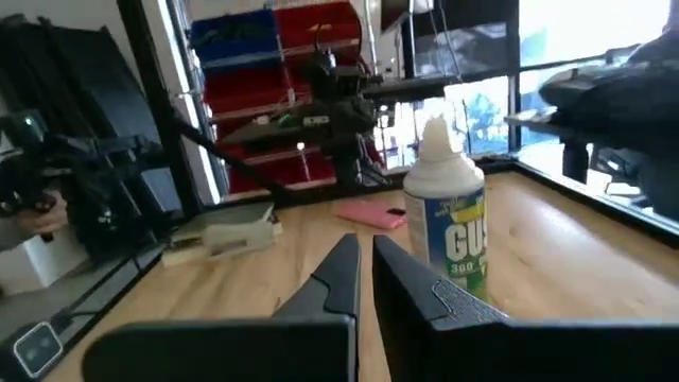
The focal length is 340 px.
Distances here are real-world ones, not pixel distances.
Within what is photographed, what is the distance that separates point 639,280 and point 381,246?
0.41 m

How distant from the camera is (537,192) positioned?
2.045 feet

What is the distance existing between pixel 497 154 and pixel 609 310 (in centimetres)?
54.7

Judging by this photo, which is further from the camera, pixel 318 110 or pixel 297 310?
pixel 318 110

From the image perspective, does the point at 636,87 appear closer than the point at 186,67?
Yes

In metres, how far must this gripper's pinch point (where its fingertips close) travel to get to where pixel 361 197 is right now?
0.64

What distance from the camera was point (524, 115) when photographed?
1521 millimetres

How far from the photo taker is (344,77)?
61.7cm

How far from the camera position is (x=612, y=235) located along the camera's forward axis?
1.475 feet

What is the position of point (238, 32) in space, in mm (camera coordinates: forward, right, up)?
(2213, -659, 1040)

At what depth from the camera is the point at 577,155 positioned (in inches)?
47.97

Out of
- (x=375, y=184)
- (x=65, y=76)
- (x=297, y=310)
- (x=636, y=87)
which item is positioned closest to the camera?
(x=297, y=310)

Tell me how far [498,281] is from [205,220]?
1.852ft

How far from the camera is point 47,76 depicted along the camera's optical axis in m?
2.01

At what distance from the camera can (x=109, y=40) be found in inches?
89.62

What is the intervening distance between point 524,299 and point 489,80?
3403mm

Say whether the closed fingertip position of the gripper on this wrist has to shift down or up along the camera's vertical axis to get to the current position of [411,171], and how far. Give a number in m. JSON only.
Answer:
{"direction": "up", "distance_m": 0.037}

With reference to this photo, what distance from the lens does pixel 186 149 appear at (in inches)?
29.21

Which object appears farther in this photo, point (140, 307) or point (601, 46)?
point (601, 46)

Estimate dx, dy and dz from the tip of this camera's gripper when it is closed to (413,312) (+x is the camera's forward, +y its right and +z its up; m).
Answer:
(-0.047, 0.003, -0.003)

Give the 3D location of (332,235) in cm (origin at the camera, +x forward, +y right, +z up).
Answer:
(59.9, -1.3, -7.3)

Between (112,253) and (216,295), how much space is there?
2.84 meters

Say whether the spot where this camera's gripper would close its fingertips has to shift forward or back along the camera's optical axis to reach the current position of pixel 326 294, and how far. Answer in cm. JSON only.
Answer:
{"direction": "back", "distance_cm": 4.2}

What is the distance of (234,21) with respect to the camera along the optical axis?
2196mm

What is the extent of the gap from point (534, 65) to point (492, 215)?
11.397 ft

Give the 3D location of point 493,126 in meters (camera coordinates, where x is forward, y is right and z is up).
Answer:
(3.399, 1.528, 0.657)

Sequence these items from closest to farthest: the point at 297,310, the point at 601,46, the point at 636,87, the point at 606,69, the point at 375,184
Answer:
the point at 297,310, the point at 375,184, the point at 636,87, the point at 606,69, the point at 601,46
